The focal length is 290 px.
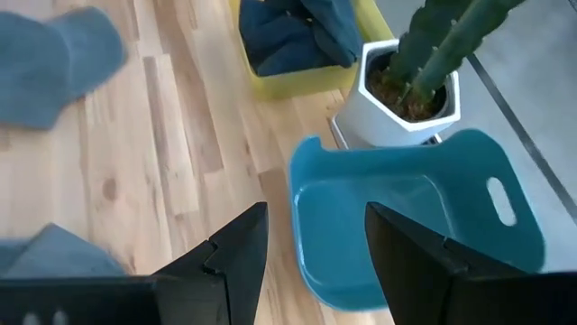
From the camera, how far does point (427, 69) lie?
31.3 centimetres

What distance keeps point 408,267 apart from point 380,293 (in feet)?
1.037

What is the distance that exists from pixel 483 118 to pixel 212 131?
1752 millimetres

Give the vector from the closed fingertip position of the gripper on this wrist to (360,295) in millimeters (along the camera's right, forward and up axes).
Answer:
(68, 239, -138)

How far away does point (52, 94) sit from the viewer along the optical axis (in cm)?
41.0

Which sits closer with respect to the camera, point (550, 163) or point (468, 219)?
point (468, 219)

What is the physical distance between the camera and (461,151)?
1.292 feet

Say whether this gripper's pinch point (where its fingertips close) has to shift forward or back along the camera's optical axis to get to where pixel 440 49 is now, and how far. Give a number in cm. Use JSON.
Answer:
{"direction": "forward", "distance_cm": 17.8}

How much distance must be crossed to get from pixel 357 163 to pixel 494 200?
0.612 ft

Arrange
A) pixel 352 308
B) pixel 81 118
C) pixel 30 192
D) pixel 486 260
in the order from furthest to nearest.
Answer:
pixel 81 118
pixel 30 192
pixel 352 308
pixel 486 260

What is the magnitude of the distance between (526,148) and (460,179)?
1.629 meters

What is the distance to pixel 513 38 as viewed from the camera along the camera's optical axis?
79.61 inches

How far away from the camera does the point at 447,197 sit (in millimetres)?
440

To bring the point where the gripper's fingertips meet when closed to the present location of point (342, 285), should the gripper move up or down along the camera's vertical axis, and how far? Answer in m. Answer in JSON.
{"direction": "down", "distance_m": 0.139}

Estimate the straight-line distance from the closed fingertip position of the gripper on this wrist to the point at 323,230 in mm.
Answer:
307

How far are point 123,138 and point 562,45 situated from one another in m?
2.811

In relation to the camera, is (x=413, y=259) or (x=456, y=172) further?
(x=456, y=172)

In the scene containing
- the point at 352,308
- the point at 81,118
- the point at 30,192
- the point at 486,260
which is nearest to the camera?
the point at 486,260

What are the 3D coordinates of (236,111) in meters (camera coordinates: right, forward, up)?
(-0.092, 0.469, 0.085)

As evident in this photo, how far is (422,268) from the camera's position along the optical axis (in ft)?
0.225

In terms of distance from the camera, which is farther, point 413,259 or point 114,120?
point 114,120

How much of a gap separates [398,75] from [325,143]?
15.8 centimetres

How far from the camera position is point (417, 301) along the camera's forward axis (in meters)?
0.071

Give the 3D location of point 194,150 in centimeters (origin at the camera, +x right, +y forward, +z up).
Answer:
(-14.8, 43.2, 2.1)

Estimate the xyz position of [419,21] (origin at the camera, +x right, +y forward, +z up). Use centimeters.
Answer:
(12.6, 29.0, 14.3)

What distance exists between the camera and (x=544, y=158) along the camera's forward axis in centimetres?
162.4

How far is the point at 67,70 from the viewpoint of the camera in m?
0.420
